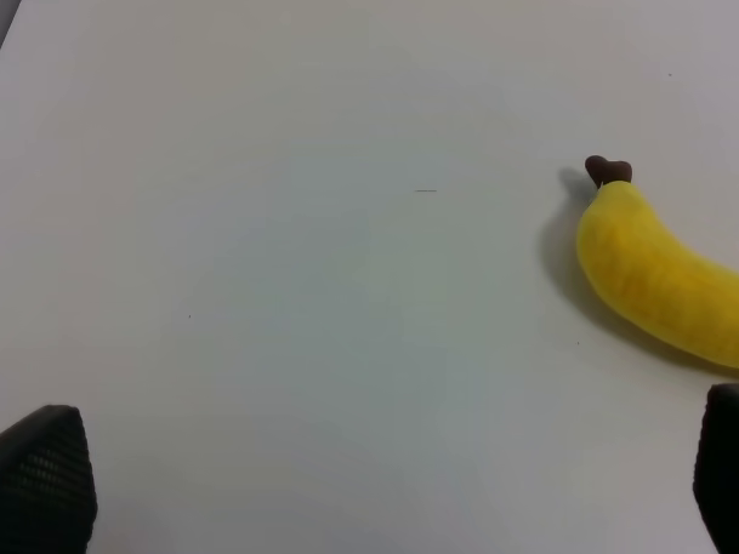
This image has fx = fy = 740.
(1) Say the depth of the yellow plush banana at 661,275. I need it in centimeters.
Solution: ~37.5cm
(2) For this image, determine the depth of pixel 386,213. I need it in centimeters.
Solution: ~44.5cm
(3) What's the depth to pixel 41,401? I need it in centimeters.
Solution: ~37.5cm
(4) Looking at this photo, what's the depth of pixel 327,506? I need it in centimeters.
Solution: ~35.0cm
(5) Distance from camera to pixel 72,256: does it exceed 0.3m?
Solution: Yep
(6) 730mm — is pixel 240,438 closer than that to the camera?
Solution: Yep
